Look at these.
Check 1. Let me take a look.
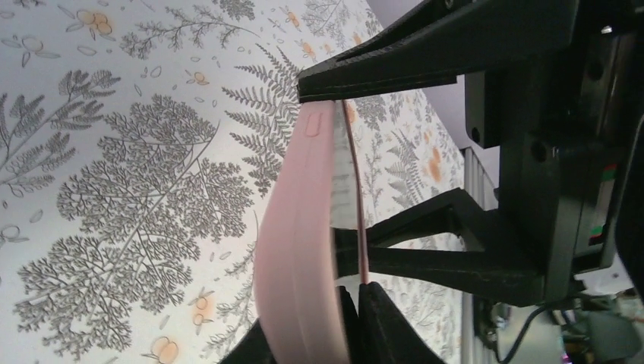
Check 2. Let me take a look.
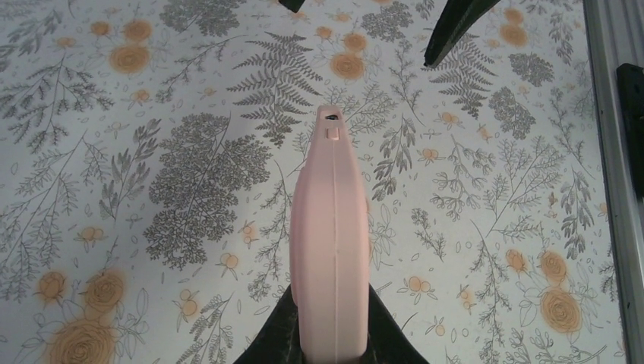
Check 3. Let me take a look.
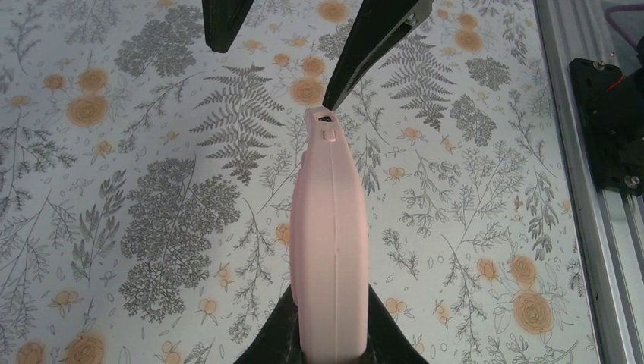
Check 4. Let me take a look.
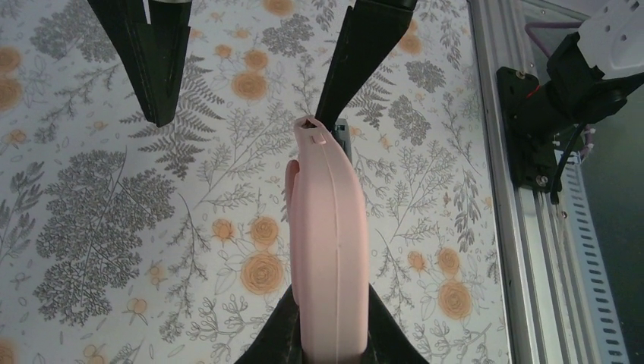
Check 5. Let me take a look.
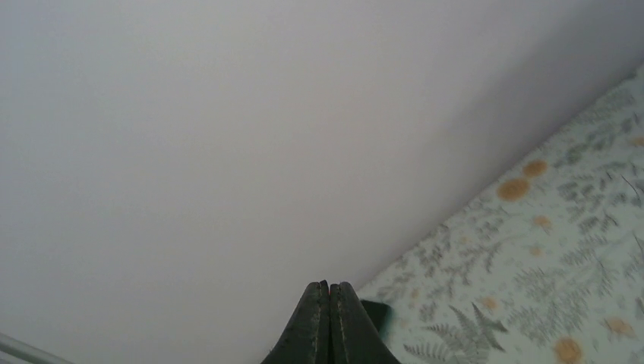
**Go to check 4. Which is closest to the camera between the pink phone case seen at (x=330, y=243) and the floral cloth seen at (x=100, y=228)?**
The pink phone case.

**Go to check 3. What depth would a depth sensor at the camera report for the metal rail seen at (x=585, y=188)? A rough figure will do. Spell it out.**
Fifteen inches.

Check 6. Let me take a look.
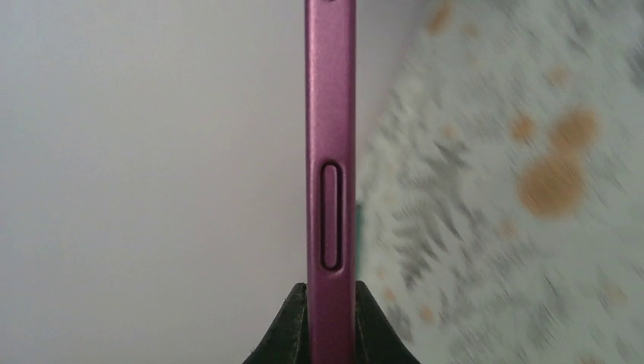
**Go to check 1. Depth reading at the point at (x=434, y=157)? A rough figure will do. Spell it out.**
Twenty-two inches.

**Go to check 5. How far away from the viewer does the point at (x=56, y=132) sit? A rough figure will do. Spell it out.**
Thirteen inches.

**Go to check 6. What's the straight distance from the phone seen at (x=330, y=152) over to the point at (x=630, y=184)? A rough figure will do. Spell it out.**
Nine inches.

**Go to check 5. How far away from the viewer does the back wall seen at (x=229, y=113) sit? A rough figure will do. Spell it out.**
Fifteen inches.

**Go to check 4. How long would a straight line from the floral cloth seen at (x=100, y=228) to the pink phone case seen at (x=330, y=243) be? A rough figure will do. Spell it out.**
Twelve inches.

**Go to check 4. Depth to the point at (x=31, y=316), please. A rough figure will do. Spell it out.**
Ten inches.

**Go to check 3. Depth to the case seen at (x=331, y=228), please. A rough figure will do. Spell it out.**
Two inches.

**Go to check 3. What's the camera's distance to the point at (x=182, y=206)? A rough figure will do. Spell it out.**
Twelve inches.

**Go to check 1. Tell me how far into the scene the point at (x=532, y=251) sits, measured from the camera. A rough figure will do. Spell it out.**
Five inches.

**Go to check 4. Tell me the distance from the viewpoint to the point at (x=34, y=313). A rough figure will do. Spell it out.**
Ten inches.

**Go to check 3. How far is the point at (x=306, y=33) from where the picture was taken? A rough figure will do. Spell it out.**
Seventeen inches.

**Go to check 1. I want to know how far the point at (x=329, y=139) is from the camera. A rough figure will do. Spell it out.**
Three inches.

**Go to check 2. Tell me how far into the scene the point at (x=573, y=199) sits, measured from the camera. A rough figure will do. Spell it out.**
Fourteen inches.

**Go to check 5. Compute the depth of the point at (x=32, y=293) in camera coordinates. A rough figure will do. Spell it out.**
Sixteen inches.

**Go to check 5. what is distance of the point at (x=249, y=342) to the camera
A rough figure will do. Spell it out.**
Twenty-one inches.

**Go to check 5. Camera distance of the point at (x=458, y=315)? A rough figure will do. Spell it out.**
Fifteen inches.

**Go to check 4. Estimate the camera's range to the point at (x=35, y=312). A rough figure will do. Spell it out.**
Ten inches.

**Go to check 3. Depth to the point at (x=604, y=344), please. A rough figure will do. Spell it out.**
Twelve inches.

